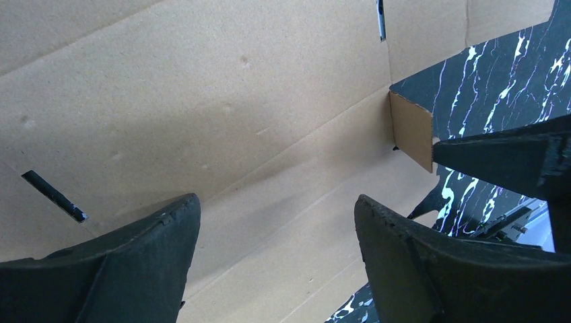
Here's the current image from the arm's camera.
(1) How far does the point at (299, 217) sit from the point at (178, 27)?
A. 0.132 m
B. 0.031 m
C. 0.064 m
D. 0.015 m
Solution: A.
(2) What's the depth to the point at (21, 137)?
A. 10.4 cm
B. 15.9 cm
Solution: A.
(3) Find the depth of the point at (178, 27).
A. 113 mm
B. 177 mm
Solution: A.
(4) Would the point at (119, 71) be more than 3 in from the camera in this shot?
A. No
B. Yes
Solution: B.
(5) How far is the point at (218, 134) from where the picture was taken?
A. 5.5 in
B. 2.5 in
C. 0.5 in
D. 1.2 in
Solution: A.
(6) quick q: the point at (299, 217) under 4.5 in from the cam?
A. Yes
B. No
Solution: B.
